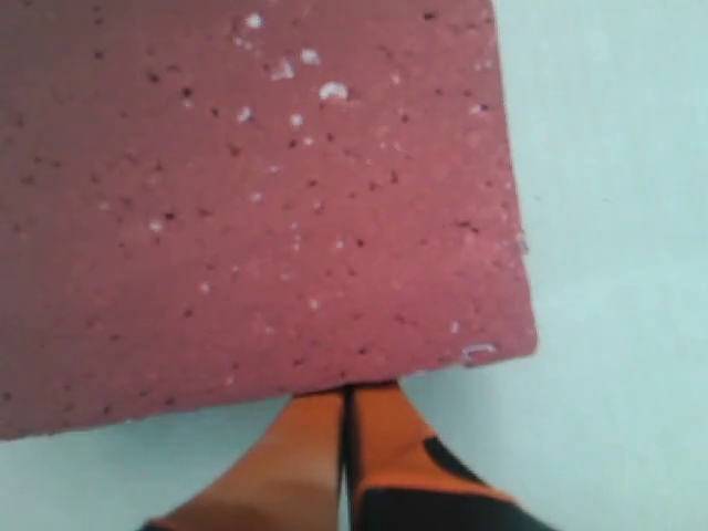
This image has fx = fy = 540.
Operator: Tell me which of the surface at (579, 188) and the surface at (294, 454) is more distant from the lens.
Robot: the surface at (579, 188)
Operator: Give me the range from the camera to the surface at (168, 325). In millimeters, please.
Robot: approx. 89 millimeters
Operator: Between the surface at (168, 325) and the surface at (318, 314), what's the distance in millimeters?
Robot: approx. 24 millimeters
Operator: Distance, the surface at (87, 164) to the surface at (614, 373) in millimeters?
Robot: approx. 154 millimeters
